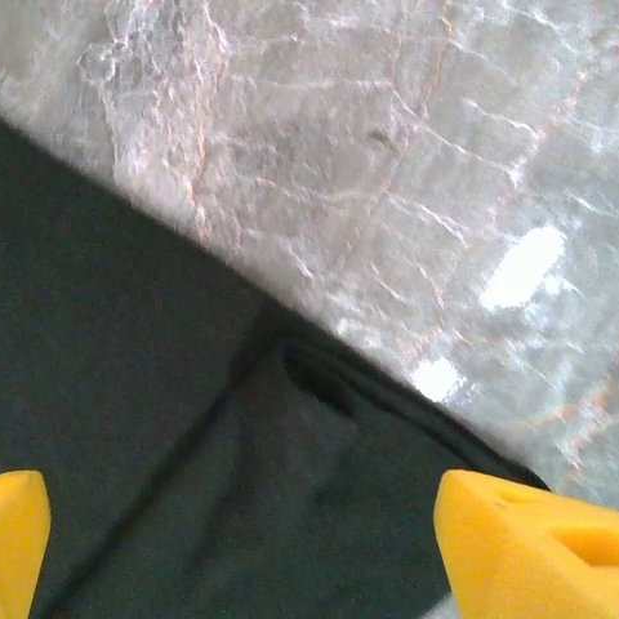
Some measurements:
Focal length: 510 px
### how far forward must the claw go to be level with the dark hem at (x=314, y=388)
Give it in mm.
Close to 63 millimetres.

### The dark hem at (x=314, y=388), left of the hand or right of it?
That's right.

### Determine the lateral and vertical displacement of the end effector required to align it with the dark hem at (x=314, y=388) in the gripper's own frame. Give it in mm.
Go 23 millimetres to the right and 21 millimetres down.

